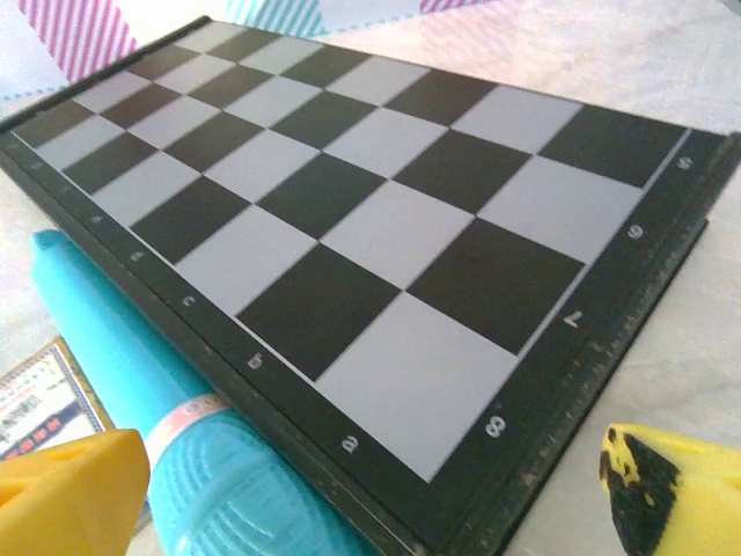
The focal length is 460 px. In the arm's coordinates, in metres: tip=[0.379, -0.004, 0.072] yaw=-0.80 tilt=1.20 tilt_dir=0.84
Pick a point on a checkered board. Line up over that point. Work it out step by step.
Checkered board: pixel (405, 251)
Where the gripper would land: (386, 484)
Error right in the picture ≈ 0.009 m
Error up in the picture ≈ 0.075 m
Picture right, in the arm's axes = (cos(yaw), sin(yaw)) = (cos(-0.80), sin(-0.80)) = (0.697, -0.717)
Picture up, in the arm's axes = (-sin(yaw), cos(yaw)) = (0.717, 0.697)
Move = error right × picture right + error up × picture up = 0.009 × (0.697, -0.717) + 0.075 × (0.717, 0.697) = (0.060, 0.046) m
New position = tip + move = (0.379, -0.004) + (0.060, 0.046) = (0.439, 0.042) m
Distance to move = √(0.060² + 0.046²) = 0.076 m
Lined up before the move (within 0.02 m)? 0.076 ≥ 0.02, so no
